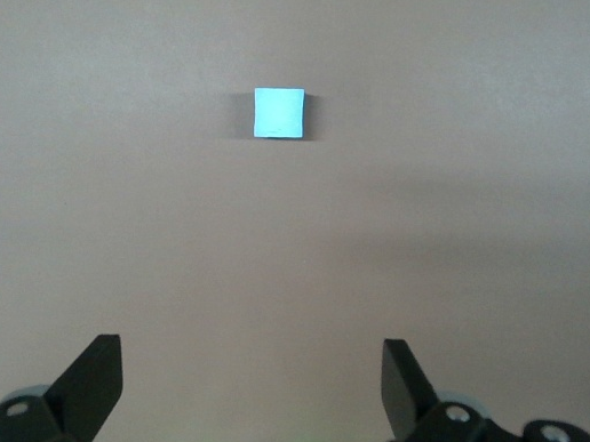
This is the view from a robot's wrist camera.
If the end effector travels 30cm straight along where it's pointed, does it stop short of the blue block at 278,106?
Yes.
